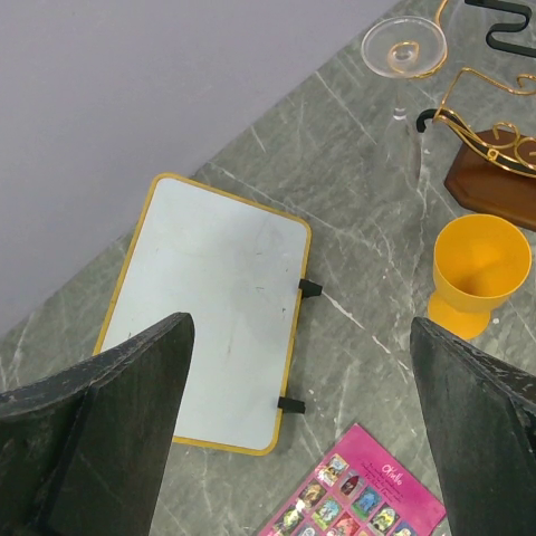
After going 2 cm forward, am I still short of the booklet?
yep
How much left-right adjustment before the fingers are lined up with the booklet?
right: 5.7 cm
